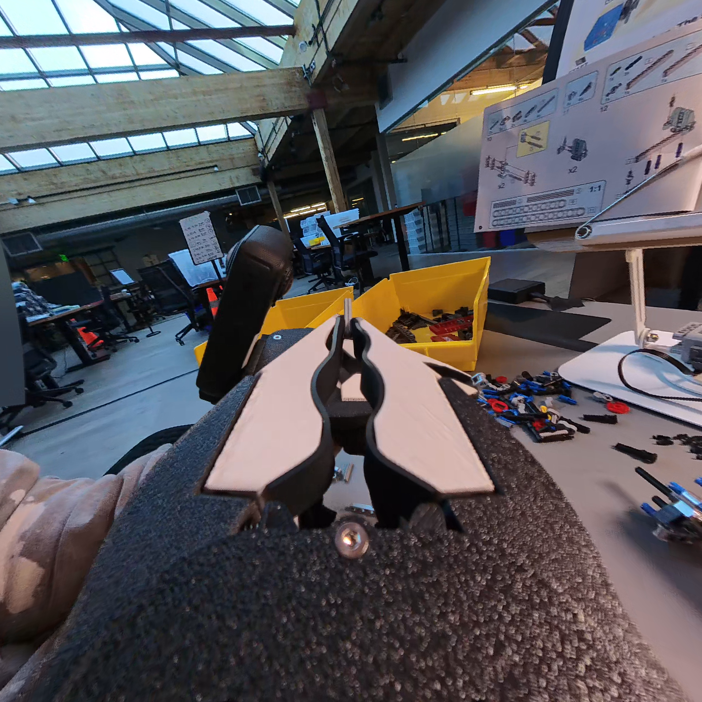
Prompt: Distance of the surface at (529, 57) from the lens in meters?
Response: 3.450 m.

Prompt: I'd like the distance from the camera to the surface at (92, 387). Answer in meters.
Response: 3.255 m.

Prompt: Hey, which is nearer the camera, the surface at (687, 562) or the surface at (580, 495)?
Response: The surface at (687, 562).

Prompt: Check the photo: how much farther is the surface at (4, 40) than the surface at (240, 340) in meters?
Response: 3.341 m.

